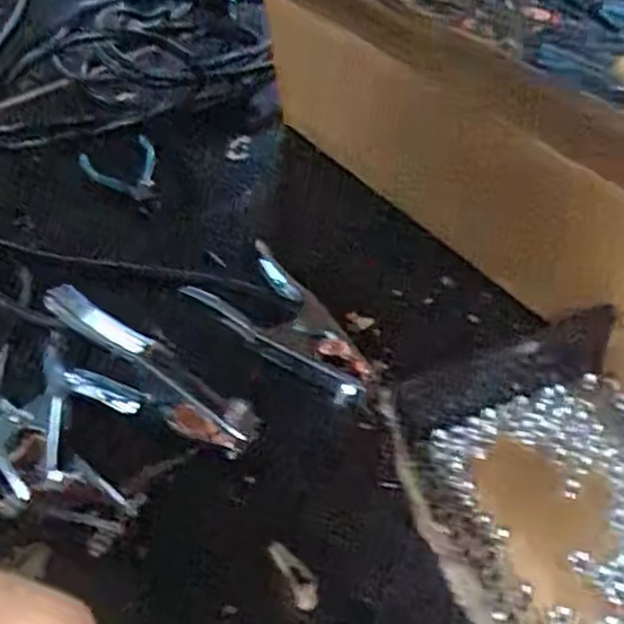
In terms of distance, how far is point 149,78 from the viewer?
0.81 m

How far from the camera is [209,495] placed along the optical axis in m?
0.49

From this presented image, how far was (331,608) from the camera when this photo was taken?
428 millimetres

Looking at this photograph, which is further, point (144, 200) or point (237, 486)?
point (144, 200)

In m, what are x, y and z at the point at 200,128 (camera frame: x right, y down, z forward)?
(-0.117, -0.194, 0.772)

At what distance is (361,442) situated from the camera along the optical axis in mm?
493

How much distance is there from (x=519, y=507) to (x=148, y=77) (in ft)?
2.00

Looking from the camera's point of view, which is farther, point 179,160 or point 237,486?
point 179,160

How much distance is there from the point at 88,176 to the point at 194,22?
259mm

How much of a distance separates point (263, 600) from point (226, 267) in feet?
0.93

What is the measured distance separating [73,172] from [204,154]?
0.13 m

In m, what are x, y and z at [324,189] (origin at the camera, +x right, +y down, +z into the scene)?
(0.012, -0.115, 0.679)

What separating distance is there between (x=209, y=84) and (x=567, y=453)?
1.768 feet

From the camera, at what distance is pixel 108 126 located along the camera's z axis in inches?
31.02

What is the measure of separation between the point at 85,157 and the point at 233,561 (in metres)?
0.47

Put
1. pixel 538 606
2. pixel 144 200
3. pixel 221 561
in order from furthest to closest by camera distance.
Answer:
pixel 144 200
pixel 221 561
pixel 538 606

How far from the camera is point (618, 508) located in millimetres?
440

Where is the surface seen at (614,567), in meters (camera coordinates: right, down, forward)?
(0.174, 0.146, 0.418)

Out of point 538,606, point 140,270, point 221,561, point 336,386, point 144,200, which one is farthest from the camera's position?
point 144,200

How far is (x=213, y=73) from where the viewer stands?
789 mm

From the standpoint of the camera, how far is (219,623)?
1.418 ft

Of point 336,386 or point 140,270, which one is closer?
point 336,386

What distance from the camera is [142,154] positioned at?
0.75 m
